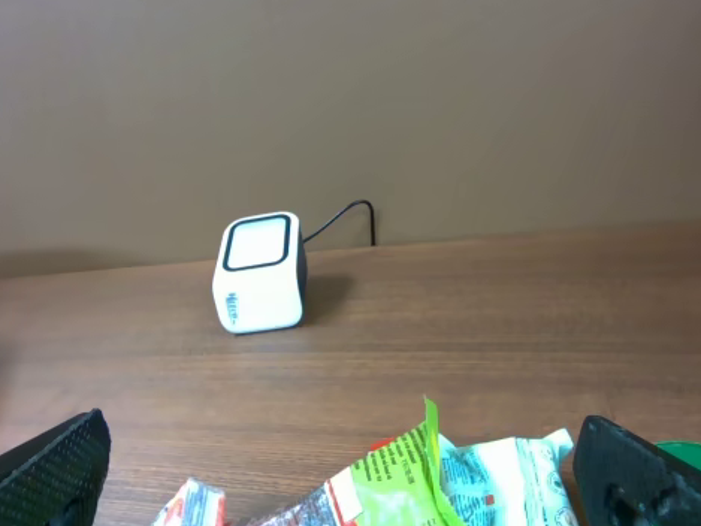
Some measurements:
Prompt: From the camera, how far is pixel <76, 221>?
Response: approximately 0.739m

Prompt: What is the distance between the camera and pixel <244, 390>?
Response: approximately 0.421m

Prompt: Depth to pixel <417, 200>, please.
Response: approximately 0.617m

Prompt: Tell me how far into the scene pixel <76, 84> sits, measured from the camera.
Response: approximately 0.630m

